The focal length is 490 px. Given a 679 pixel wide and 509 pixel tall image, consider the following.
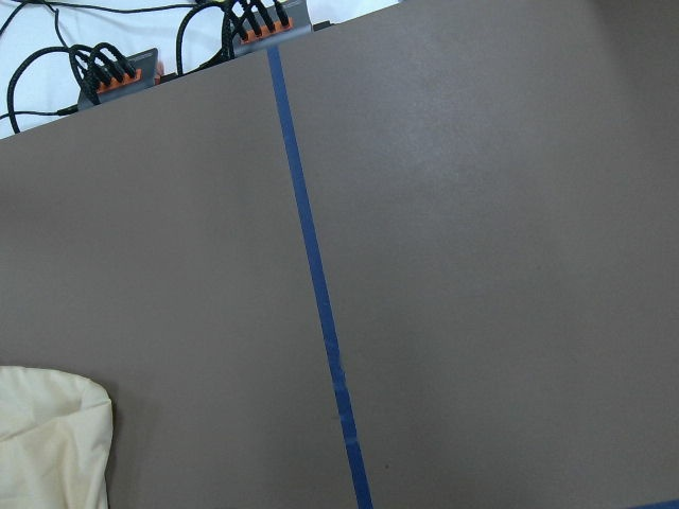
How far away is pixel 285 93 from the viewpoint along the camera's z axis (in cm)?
40.5

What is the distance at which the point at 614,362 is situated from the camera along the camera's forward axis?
1.059 feet

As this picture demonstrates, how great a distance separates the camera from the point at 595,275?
13.16 inches

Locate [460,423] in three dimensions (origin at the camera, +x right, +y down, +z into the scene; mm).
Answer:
(82, 116, 334)

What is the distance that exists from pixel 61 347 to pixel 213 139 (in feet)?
0.700

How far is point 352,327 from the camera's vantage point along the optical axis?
1.183 feet

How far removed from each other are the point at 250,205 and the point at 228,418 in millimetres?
165

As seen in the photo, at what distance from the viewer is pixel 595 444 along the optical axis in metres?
0.316

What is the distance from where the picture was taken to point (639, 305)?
0.326 metres

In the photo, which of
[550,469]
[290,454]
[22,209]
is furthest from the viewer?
[22,209]

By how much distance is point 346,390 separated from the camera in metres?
0.353

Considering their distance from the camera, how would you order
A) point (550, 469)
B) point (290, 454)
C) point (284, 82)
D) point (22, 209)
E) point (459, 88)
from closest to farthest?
point (550, 469), point (290, 454), point (459, 88), point (284, 82), point (22, 209)

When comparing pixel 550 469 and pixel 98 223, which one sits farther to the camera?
pixel 98 223

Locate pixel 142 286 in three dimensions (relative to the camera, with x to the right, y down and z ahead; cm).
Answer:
(-16.2, 2.8, 40.0)

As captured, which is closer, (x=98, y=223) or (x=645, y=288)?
(x=645, y=288)

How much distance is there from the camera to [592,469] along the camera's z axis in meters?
0.314

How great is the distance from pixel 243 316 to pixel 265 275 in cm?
3.6

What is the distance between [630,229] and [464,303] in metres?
0.123

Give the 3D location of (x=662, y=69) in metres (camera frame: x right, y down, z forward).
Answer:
(0.230, -0.131, 0.349)

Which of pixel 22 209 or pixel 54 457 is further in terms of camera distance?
pixel 22 209

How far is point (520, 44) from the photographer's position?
37.3 centimetres

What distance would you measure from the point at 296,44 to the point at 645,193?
0.953 ft

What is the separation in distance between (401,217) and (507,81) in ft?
0.431
